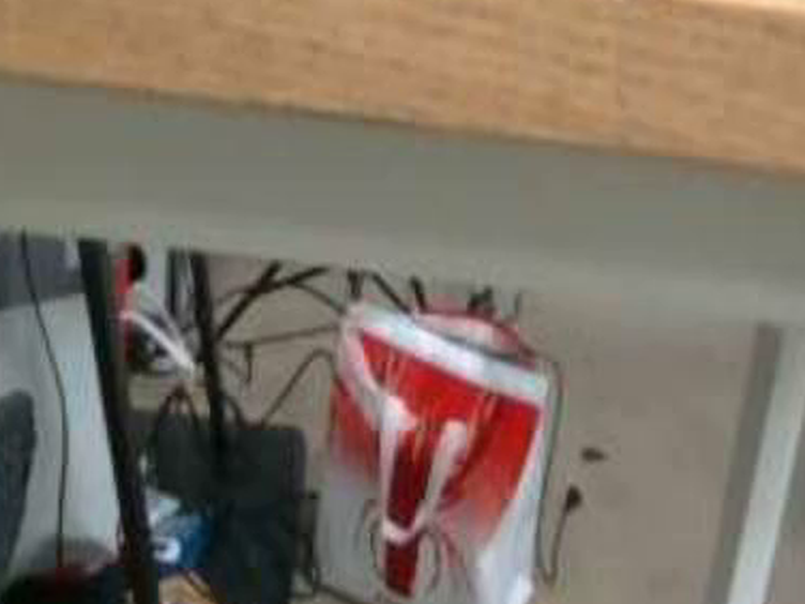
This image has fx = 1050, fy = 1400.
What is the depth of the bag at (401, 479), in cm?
145.5
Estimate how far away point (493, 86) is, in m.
0.17
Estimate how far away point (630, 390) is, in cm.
231.1
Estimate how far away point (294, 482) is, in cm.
159.0
